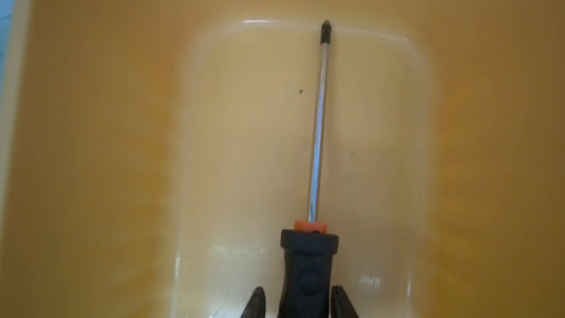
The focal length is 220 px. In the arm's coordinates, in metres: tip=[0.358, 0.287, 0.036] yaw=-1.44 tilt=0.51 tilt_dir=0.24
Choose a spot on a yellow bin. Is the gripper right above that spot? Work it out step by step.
Yellow bin: pixel (155, 122)
Where the gripper would land: (301, 293)
Offset right in the picture ≈ -0.072 m
Offset up in the picture ≈ 0.072 m
Picture right, in the arm's axes = (cos(yaw), sin(yaw)) = (cos(-1.44), sin(-1.44)) = (0.130, -0.991)
Picture up, in the arm's axes = (-sin(yaw), cos(yaw)) = (0.991, 0.130)
Move = offset right · picture right + offset up · picture up = -0.072 · (0.130, -0.991) + 0.072 · (0.991, 0.130) = (0.062, 0.081) m
Target = tip + move = (0.358, 0.287) + (0.062, 0.081) = (0.420, 0.368) m
Length of the move = √(0.062² + 0.081²) = 0.102 m
Lined up (within 0.02 m)? 0.102 ≥ 0.02, so no
